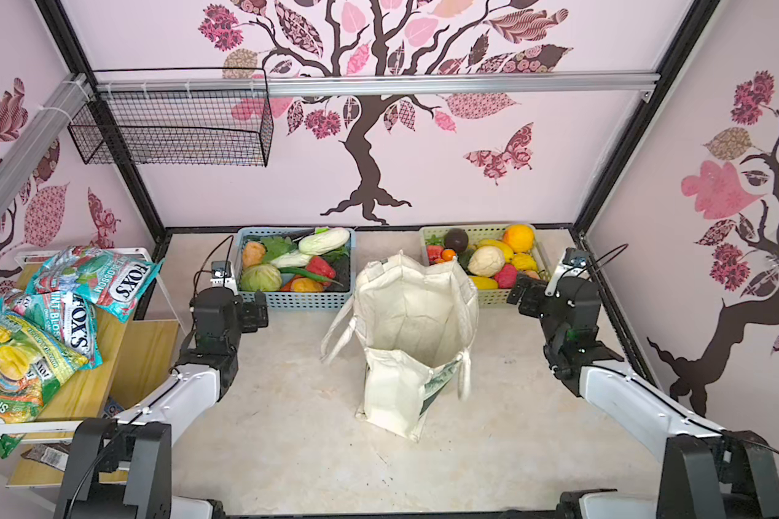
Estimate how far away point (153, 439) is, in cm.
44.7
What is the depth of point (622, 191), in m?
1.133
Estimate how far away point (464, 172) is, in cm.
115.8
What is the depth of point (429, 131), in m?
1.064
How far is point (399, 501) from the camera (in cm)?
80.9
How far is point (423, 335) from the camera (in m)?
1.018
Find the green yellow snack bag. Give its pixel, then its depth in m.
(18, 362), 0.550 m
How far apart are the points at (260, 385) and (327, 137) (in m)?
0.591
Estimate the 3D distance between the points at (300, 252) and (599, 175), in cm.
79.4
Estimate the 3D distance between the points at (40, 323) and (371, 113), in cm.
76.1
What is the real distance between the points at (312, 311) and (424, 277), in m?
0.308
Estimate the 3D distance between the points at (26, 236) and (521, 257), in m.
1.031
